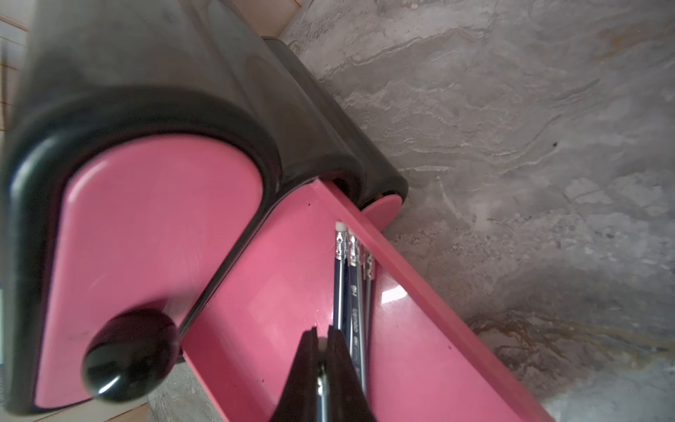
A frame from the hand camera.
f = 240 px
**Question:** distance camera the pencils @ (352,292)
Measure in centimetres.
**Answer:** 13.0

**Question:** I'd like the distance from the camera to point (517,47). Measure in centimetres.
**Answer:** 14.6

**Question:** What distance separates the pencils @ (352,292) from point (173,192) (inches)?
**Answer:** 3.8

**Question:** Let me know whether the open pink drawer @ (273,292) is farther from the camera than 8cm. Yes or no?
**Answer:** Yes.

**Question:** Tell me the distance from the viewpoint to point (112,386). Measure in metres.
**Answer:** 0.086

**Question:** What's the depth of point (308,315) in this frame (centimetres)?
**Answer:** 15.5

